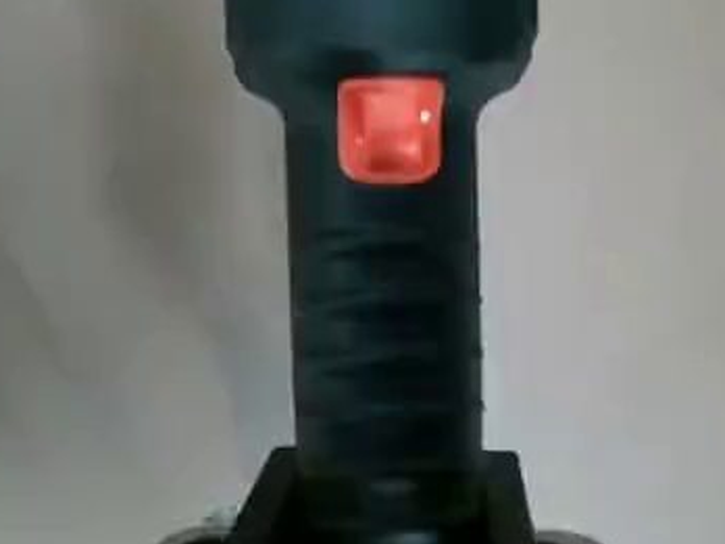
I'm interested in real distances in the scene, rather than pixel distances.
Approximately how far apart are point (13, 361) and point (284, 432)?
157 mm

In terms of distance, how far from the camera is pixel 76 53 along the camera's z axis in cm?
33.5

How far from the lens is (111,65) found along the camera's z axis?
34.2 centimetres

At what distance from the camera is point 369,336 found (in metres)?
0.12

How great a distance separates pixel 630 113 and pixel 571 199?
0.181 feet

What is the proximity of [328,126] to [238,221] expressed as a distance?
292 mm

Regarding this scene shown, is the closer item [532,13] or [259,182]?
[532,13]

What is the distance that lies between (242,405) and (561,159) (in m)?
0.23

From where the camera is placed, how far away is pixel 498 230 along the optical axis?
429 millimetres

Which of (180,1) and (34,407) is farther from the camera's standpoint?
(34,407)

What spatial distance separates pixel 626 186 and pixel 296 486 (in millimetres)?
336

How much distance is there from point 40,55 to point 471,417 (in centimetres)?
27.4

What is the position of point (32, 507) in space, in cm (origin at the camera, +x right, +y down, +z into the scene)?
(-19.6, 14.0, 51.1)

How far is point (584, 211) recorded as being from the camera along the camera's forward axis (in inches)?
17.00

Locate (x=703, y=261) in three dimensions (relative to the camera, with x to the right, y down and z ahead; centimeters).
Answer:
(20.5, -0.6, 47.0)

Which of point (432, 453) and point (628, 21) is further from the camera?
point (628, 21)

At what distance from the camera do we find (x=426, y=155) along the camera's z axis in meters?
0.12

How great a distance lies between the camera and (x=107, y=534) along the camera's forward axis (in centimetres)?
53.8

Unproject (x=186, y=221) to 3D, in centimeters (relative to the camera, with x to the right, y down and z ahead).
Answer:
(-8.4, -2.5, 39.7)

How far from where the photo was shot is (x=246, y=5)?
0.11 meters

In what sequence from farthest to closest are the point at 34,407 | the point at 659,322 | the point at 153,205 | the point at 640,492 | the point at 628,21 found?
the point at 640,492
the point at 659,322
the point at 34,407
the point at 153,205
the point at 628,21

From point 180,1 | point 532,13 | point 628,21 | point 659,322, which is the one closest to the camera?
point 532,13

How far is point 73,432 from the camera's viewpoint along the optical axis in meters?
0.48
